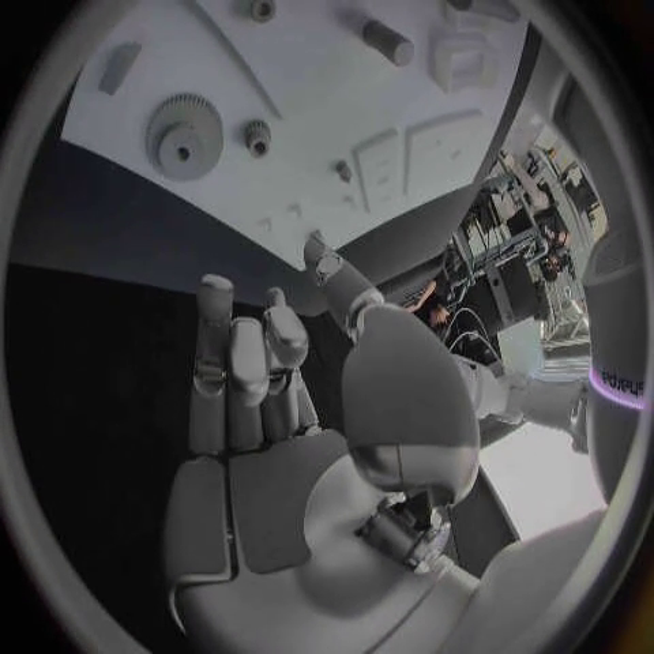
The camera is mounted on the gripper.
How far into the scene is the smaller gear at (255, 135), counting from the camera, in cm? approximately 10.2 centimetres
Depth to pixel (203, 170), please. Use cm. approximately 11.0 centimetres
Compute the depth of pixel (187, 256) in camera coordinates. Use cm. approximately 21.1 centimetres
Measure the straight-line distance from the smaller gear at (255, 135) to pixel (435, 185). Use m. approximately 0.284 metres
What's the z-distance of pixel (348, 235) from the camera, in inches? approximately 12.6 inches
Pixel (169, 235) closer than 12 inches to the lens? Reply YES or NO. YES
